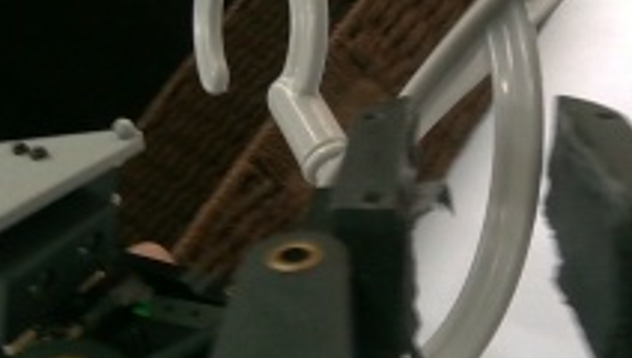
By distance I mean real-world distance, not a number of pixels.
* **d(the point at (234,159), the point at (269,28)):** 121 mm
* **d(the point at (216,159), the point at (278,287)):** 527 mm
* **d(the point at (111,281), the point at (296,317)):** 166 mm
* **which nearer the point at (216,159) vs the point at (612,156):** The point at (612,156)
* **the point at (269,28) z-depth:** 584 mm
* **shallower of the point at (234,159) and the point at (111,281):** The point at (111,281)
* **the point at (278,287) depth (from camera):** 71 mm
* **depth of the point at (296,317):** 66 mm
